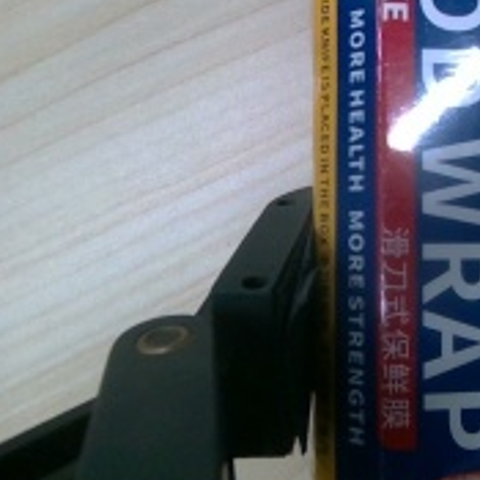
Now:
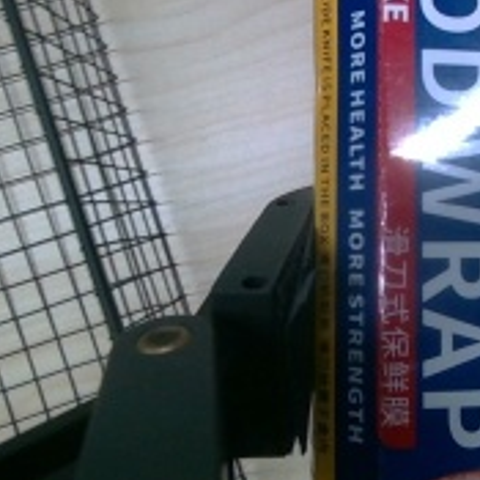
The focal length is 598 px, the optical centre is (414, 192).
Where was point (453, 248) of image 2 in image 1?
moved
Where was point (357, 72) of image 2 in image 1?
moved
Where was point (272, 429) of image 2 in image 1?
on the gripper
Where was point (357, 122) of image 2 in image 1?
moved
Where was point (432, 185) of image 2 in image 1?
moved
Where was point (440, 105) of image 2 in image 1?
moved
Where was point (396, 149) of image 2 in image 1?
moved
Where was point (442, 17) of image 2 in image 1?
moved
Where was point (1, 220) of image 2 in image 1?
out of view
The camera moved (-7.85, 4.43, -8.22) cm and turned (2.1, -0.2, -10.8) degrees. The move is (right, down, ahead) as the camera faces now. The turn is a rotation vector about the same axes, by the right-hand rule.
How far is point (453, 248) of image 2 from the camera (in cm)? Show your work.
In image 1: it moved, so can't triangulate
Depth by eye ≈ 8.3 cm
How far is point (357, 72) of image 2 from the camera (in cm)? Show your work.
In image 1: it moved, so can't triangulate
Depth by eye ≈ 8.6 cm
